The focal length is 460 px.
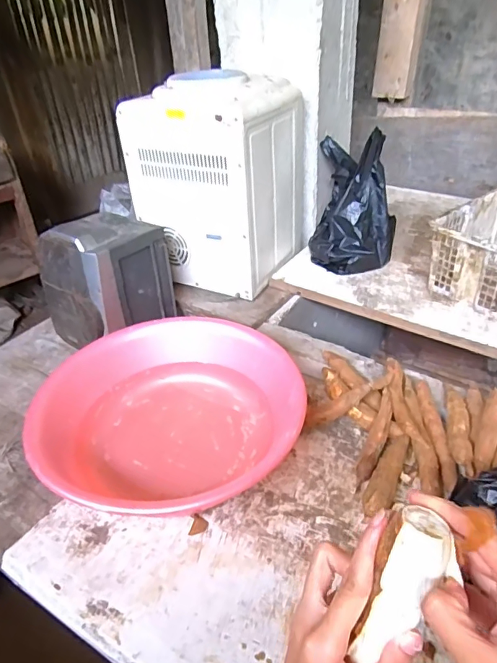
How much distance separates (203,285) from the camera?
1124 millimetres

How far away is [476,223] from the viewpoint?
1.087 metres

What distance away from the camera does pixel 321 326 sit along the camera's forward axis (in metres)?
1.307

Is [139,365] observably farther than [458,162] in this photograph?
No

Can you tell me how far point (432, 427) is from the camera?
2.502 feet

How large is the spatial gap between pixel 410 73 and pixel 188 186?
0.906 m

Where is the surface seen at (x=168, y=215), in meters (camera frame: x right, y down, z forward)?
(-0.184, -0.267, 1.068)

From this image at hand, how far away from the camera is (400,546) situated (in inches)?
9.48

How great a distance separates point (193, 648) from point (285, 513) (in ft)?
0.685

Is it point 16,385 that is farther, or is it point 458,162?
point 458,162

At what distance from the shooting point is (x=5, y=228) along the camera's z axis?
2.219m

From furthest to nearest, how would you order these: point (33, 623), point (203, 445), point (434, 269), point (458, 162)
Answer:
1. point (458, 162)
2. point (33, 623)
3. point (434, 269)
4. point (203, 445)

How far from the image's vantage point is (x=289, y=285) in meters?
1.101

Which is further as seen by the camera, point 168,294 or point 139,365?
point 168,294

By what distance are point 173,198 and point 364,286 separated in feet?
1.573

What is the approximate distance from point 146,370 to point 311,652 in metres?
0.673

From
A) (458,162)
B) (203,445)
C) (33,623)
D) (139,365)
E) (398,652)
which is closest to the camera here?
(398,652)

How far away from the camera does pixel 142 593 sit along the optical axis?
0.583 metres

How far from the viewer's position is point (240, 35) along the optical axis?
3.578 feet

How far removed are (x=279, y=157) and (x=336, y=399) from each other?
0.564m

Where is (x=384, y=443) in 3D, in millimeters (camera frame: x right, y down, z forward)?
(220, 181, 747)

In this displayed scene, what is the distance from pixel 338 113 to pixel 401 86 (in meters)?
0.424

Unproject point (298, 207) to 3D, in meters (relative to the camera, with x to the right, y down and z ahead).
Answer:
(0.128, -0.319, 1.185)
